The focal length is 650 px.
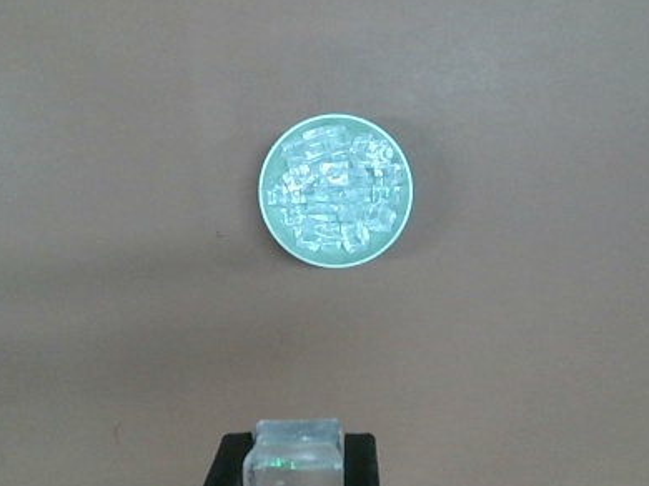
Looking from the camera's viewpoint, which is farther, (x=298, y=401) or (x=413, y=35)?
(x=298, y=401)

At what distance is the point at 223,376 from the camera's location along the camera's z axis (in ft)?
2.124

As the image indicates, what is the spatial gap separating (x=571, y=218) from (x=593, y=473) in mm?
266

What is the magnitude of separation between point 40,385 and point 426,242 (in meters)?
0.412

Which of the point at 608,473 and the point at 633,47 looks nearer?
the point at 633,47

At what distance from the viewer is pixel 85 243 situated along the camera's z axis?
0.631m

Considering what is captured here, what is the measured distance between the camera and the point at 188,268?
0.631 meters

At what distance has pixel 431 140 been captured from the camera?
1.985 ft

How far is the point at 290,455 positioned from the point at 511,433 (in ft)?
1.847

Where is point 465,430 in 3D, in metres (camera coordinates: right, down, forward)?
(0.142, 0.189, 0.650)

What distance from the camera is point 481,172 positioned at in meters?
0.608

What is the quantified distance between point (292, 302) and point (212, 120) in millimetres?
190

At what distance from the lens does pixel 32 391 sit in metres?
0.656

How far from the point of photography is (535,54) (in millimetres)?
589

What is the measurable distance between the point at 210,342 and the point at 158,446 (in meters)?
0.125

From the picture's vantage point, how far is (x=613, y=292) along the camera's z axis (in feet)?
2.043

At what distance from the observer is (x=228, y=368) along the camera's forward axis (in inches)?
25.44

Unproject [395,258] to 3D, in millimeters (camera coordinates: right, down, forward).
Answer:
(69, 15, 624)

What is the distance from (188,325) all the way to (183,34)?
279 mm

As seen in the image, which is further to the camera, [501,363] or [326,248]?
[501,363]

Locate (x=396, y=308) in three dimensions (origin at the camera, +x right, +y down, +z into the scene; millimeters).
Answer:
(71, 64, 632)
